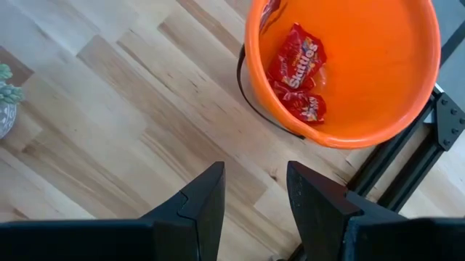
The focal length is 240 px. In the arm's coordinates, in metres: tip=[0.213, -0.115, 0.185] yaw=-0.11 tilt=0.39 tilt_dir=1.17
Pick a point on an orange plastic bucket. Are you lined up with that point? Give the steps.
Orange plastic bucket: pixel (378, 35)
Going straight down, the gripper lands at: (228, 147)
Gap right in the image ≈ 0.147 m
Gap up in the image ≈ 0.118 m
Image right, in the arm's axes = (cos(yaw), sin(yaw)) = (cos(-0.11), sin(-0.11)) = (0.994, -0.110)
Image up, in the arm's axes = (-sin(yaw), cos(yaw)) = (0.110, 0.994)
Move = gap right * image right + gap up * image up = 0.147 * (0.994, -0.110) + 0.118 * (0.110, 0.994) = (0.159, 0.101) m
Goal = tip + move = (0.213, -0.115) + (0.159, 0.101) = (0.372, -0.014) m
Distance to move = sqrt(0.159^2 + 0.101^2) = 0.188 m
Lined up (within 0.02 m)? 0.188 >= 0.02, so no
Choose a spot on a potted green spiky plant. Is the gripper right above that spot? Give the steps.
Potted green spiky plant: pixel (11, 96)
Going straight down, the gripper lands at: (228, 147)
Gap right in the image ≈ -0.204 m
Gap up in the image ≈ 0.051 m
Image right, in the arm's axes = (cos(yaw), sin(yaw)) = (cos(-0.11), sin(-0.11)) = (0.994, -0.110)
Image up, in the arm's axes = (-sin(yaw), cos(yaw)) = (0.110, 0.994)
Move = gap right * image right + gap up * image up = -0.204 * (0.994, -0.110) + 0.051 * (0.110, 0.994) = (-0.197, 0.073) m
Goal = tip + move = (0.213, -0.115) + (-0.197, 0.073) = (0.016, -0.042) m
Distance to move = sqrt((-0.197)^2 + 0.073^2) = 0.210 m
Lined up (within 0.02 m)? 0.210 >= 0.02, so no
